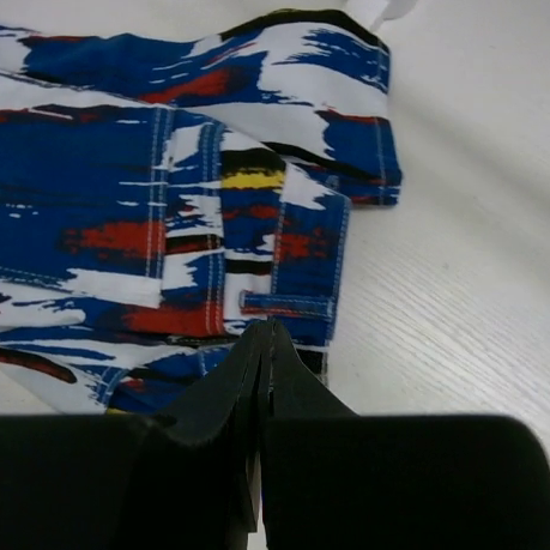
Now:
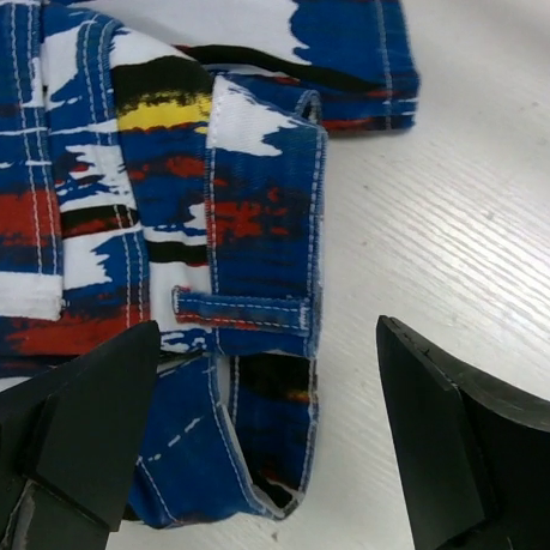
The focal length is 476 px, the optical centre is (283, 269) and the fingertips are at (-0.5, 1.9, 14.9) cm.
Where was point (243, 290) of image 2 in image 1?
[292, 291]
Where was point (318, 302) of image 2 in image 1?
[338, 301]
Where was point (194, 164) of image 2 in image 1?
[271, 211]
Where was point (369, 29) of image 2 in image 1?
[371, 142]
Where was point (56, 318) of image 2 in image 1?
[157, 307]
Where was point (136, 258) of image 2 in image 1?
[217, 270]
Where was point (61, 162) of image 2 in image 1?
[173, 204]
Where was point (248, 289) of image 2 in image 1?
[296, 290]
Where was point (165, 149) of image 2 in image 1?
[251, 200]
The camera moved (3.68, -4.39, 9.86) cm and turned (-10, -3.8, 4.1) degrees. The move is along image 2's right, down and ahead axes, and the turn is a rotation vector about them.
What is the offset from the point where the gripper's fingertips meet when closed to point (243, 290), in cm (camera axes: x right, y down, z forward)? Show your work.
Same point in image 1: (292, 291)
Lens distortion: small
Without the rotation = (292, 291) rotated by (10, 3.8, -4.1) degrees = (322, 206)
Shift in y = 206 − 290 = -84 px
Pixels from centre = 206 − 269 = -63 px
Depth = (focal length × move down − pixels from centre × move ahead) / shift = (476 × (-4.39) − (-63) × 9.86) / (-84) = (-2089.64 − (-621.18)) / (-84) = -1468.46 / (-84) = 17.5 cm
Right of the camera = (x − centre x) × depth / focal length = (243 − 283) × 17.5 / 476 = -1.5 cm
Down from the camera = (y − centre y) × depth / focal length = (290 − 269) × 17.5 / 476 = 0.8 cm
From the fingertips = (right, down, depth) − fingertips = (-1.5, 0.8, 17.5) − (-0.5, 1.9, 14.9) = (-1.0, -1.1, 2.6) cm
Would closing now pinch that exact spot? no
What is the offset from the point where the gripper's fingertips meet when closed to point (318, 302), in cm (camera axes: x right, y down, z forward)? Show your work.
Same point in image 1: (338, 301)
Lens distortion: small
Without the rotation = (338, 301) rotated by (10, 3.8, -4.1) degrees = (370, 212)
Shift in y = 212 − 302 = -90 px
Pixels from centre = 212 − 269 = -57 px
Depth = (focal length × move down − pixels from centre × move ahead) / shift = (476 × (-4.39) − (-57) × 9.86) / (-90) = (-2089.64 − (-562.02)) / (-90) = -1527.62 / (-90) = 17.0 cm
Right of the camera = (x − centre x) × depth / focal length = (318 − 283) × 17.0 / 476 = 1.2 cm
Down from the camera = (y − centre y) × depth / focal length = (302 − 269) × 17.0 / 476 = 1.2 cm
From the fingertips = (right, down, depth) − fingertips = (1.2, 1.2, 17.0) − (-0.5, 1.9, 14.9) = (1.7, -0.7, 2.1) cm
Would closing now pinch that exact spot? no
